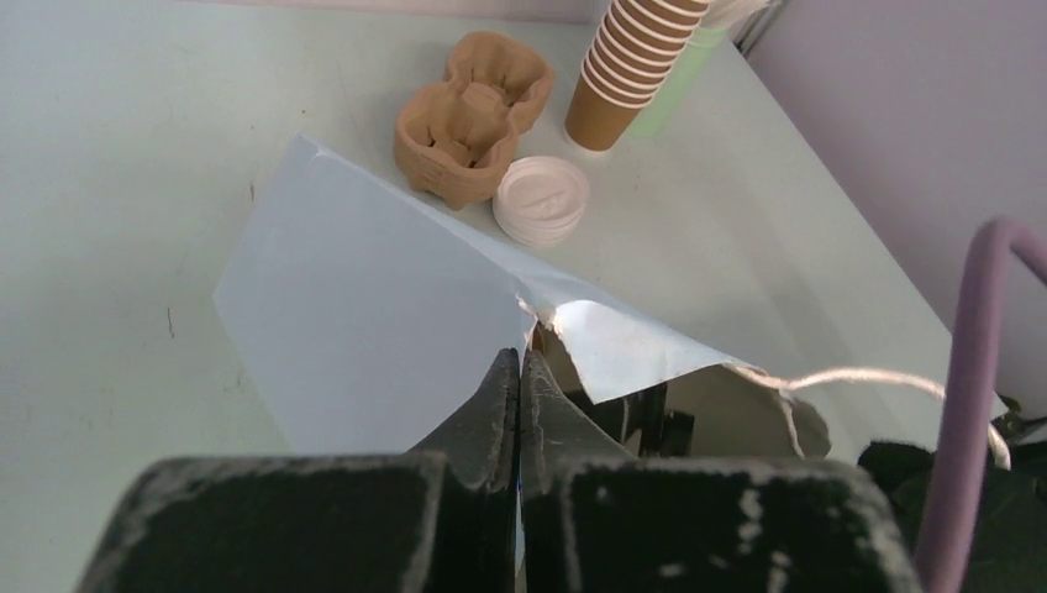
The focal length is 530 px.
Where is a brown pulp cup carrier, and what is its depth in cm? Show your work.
Position in the image: (463, 120)
Endpoints: (421, 89), (517, 144)
Size in pixels = sqrt((517 - 421)^2 + (144 - 89)^2) = 111 px
True size ≈ 10.3 cm
Distance from the camera = focal length * true size / size in pixels = 530 * 10.3 / 111 = 49.2 cm
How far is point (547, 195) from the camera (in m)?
0.539
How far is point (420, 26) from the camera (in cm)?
66.6
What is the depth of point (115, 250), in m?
0.412
